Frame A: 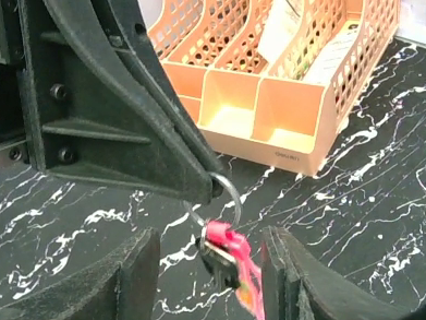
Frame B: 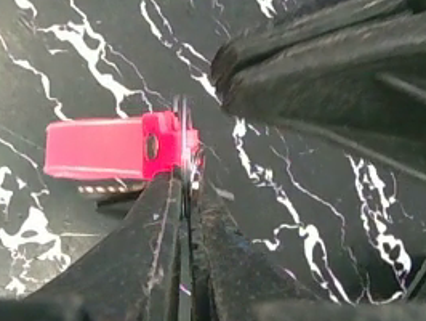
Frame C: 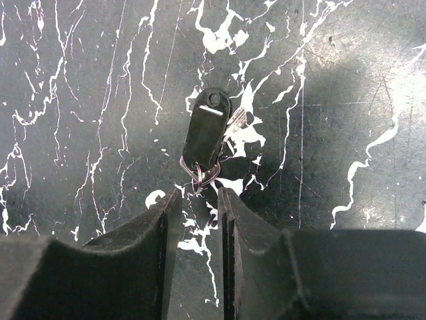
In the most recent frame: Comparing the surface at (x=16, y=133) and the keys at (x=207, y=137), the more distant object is the surface at (x=16, y=133).
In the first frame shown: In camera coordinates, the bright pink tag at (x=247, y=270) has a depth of one hundred ninety-nine millimetres.
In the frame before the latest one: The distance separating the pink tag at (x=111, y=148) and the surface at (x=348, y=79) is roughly seventy-three millimetres.
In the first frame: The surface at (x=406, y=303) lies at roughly three hundred seventy-seven millimetres from the camera.
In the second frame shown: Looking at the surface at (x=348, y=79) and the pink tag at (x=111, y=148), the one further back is the pink tag at (x=111, y=148).
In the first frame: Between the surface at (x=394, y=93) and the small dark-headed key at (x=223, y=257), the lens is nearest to the small dark-headed key at (x=223, y=257).
